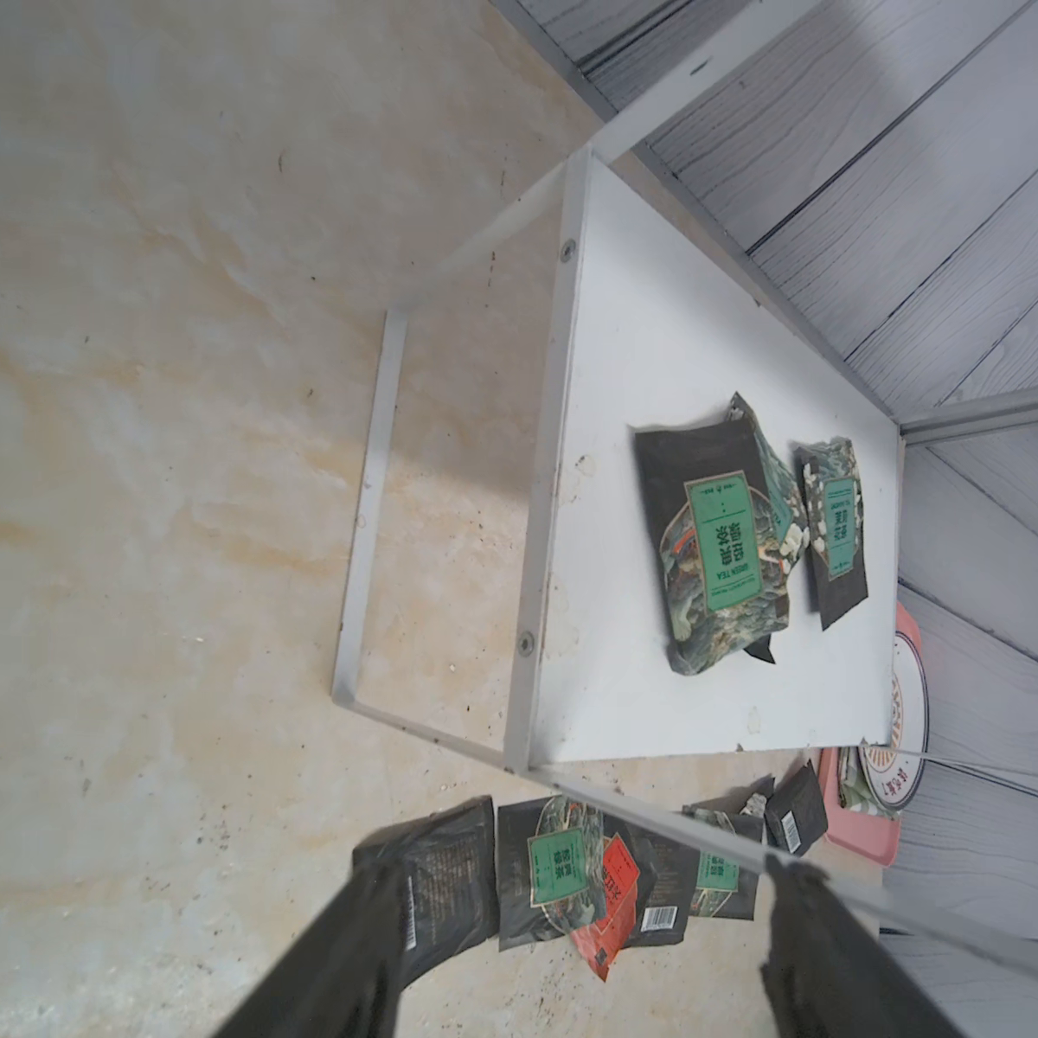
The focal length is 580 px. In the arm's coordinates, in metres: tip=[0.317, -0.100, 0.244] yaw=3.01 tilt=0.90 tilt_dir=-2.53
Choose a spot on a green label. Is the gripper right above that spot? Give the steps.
Green label: pixel (723, 516)
Going straight down, the gripper lands at: (221, 705)
Error right in the picture ≈ 0.133 m
Error up in the picture ≈ 0.075 m
Picture right, in the arm's axes = (cos(yaw), sin(yaw)) = (cos(3.01), sin(3.01)) = (-0.991, 0.131)
Picture up, in the arm's axes = (-sin(yaw), cos(yaw)) = (-0.131, -0.991)
Move = error right × picture right + error up × picture up = 0.133 × (-0.991, 0.131) + 0.075 × (-0.131, -0.991) = (-0.142, -0.057) m
Goal = tip + move = (0.317, -0.100) + (-0.142, -0.057) = (0.175, -0.157) m
Length of the move = √((-0.142)² + (-0.057)²) = 0.153 m
Lined up (within 0.02 m)? 0.153 ≥ 0.02, so no
